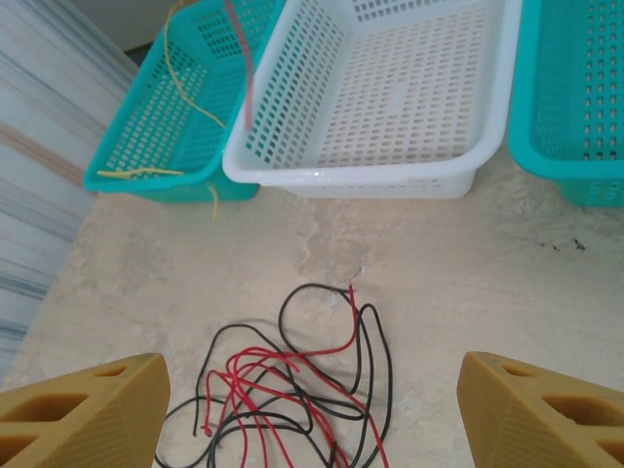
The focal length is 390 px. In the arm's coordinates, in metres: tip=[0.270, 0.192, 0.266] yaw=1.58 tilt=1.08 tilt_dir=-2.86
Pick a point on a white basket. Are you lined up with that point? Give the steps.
White basket: pixel (382, 95)
Going straight down, the gripper lands at: (468, 433)
Error right in the picture ~ -0.024 m
Error up in the picture ~ 0.368 m
Picture right, in the arm's axes = (cos(yaw), sin(yaw)) = (cos(1.58), sin(1.58)) = (-0.009, 1.000)
Picture up, in the arm's axes = (-sin(yaw), cos(yaw)) = (-1.000, -0.009)
Move = error right * picture right + error up * picture up = -0.024 * (-0.009, 1.000) + 0.368 * (-1.000, -0.009) = (-0.368, -0.027) m
New position = tip + move = (0.270, 0.192) + (-0.368, -0.027) = (-0.098, 0.165) m
Distance to move = sqrt((-0.368)**2 + (-0.027)**2) = 0.369 m
Lined up (within 0.02 m)? 0.369 >= 0.02, so no
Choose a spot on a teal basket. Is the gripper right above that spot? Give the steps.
Teal basket: pixel (566, 127)
Going straight down, the gripper lands at: (468, 433)
Error right in the picture ~ 0.135 m
Error up in the picture ~ 0.241 m
Picture right, in the arm's axes = (cos(yaw), sin(yaw)) = (cos(1.58), sin(1.58)) = (-0.009, 1.000)
Picture up, in the arm's axes = (-sin(yaw), cos(yaw)) = (-1.000, -0.009)
Move = error right * picture right + error up * picture up = 0.135 * (-0.009, 1.000) + 0.241 * (-1.000, -0.009) = (-0.242, 0.133) m
New position = tip + move = (0.270, 0.192) + (-0.242, 0.133) = (0.028, 0.325) m
Distance to move = sqrt((-0.242)**2 + 0.133**2) = 0.276 m
Lined up (within 0.02 m)? 0.276 >= 0.02, so no
